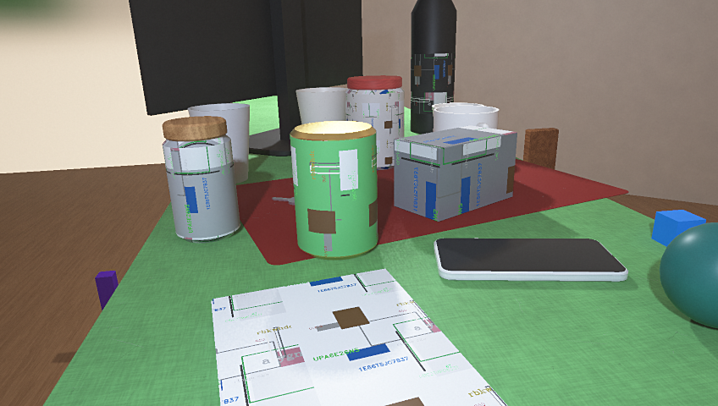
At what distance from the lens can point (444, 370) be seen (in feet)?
0.816

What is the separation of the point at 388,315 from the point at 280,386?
0.085 meters

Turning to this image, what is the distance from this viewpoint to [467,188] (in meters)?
0.515

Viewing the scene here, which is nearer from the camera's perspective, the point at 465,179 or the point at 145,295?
the point at 145,295

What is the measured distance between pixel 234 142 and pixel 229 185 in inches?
7.70

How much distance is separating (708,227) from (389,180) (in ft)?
1.305

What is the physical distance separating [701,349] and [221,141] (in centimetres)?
39.3

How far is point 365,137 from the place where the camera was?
0.392 metres

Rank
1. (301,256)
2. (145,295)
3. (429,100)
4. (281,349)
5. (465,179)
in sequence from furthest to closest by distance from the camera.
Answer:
(429,100) → (465,179) → (301,256) → (145,295) → (281,349)

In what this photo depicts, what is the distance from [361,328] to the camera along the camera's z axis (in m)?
0.287

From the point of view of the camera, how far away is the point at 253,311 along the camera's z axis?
309 millimetres

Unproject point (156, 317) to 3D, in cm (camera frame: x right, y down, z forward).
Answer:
(-14.2, 8.0, 33.7)

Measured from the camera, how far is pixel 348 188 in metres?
0.395

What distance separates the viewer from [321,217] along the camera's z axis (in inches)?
15.87

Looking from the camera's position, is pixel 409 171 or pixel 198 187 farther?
pixel 409 171

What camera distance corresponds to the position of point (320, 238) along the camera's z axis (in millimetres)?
410

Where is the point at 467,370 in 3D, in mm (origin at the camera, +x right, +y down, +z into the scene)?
(56, 86, 248)

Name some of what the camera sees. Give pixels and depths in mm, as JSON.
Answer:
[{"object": "cube", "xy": [673, 224], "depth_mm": 418}, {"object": "phone", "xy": [527, 260], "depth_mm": 391}, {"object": "box", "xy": [453, 171], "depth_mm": 494}, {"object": "monitor", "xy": [245, 55], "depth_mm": 798}]
